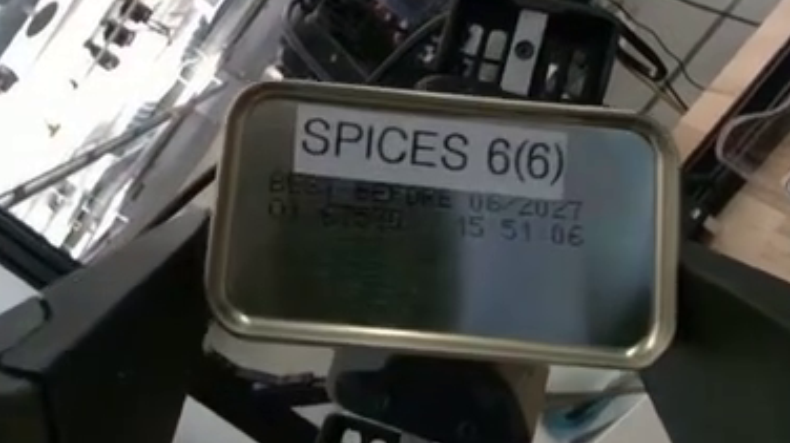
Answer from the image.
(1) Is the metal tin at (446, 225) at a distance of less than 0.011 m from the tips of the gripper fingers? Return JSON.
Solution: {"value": false}
